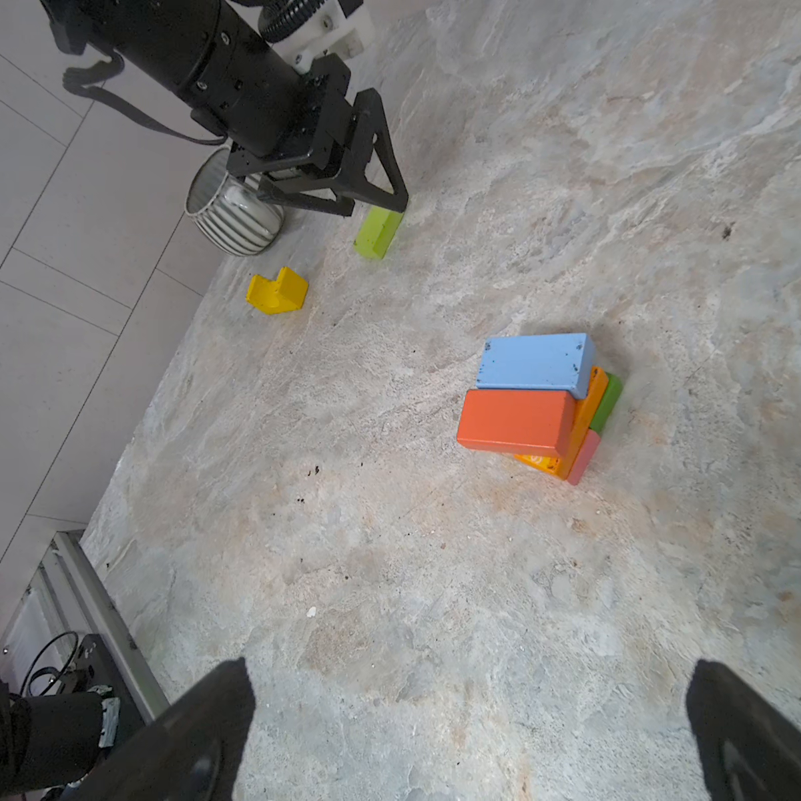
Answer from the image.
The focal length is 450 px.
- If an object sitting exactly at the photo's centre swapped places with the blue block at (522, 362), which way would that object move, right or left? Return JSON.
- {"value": "right"}
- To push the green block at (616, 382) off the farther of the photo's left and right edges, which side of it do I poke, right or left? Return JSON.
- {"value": "right"}
